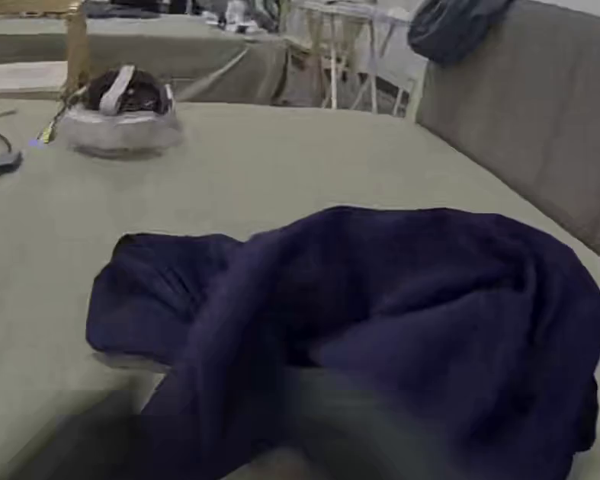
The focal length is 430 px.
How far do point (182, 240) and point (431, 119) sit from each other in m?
0.886

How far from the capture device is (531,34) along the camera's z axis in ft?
2.407

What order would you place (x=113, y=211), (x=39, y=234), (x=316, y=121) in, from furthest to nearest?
(x=316, y=121), (x=113, y=211), (x=39, y=234)

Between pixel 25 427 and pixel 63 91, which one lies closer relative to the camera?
pixel 25 427

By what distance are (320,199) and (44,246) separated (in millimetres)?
387

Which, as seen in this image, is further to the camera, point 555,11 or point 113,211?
point 555,11

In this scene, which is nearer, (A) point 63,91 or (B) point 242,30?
(A) point 63,91

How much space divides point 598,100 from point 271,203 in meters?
0.595

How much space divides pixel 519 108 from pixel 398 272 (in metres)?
0.658

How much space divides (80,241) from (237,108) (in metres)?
0.633

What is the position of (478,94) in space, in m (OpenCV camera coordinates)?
(0.418, -0.319, 0.913)

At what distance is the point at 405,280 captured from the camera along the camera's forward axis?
344mm

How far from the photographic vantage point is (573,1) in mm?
1798

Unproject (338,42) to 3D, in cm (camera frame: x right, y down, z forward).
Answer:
(25.4, -113.2, 233.6)

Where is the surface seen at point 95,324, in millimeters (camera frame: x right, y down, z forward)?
(-167, 74, 330)

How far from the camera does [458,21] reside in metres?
0.847

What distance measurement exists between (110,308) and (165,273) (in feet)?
0.188

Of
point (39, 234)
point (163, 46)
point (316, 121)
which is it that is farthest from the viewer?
point (163, 46)

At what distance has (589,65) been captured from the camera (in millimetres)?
625

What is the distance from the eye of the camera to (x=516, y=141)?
0.824 metres

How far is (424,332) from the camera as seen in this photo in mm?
290

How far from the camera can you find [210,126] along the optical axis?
84.1 cm

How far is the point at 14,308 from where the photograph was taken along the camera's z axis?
33.7cm
